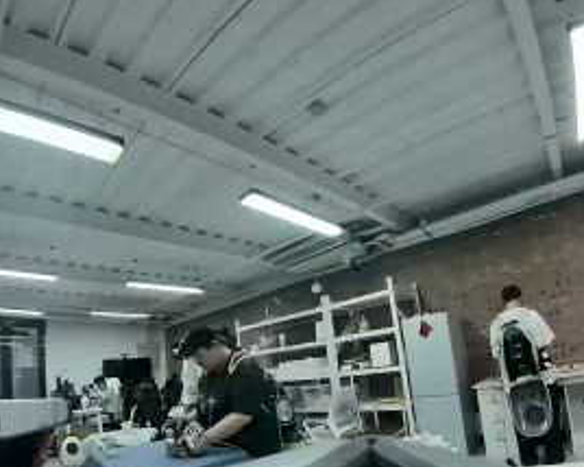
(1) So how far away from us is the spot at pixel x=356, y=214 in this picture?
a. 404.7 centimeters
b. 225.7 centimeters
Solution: a
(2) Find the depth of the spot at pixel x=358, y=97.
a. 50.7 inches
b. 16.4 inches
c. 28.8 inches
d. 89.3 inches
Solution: d
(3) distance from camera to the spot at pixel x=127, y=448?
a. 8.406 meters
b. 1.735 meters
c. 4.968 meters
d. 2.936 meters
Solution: b
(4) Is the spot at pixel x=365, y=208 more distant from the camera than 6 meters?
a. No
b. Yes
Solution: a
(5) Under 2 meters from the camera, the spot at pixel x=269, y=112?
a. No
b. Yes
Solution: a
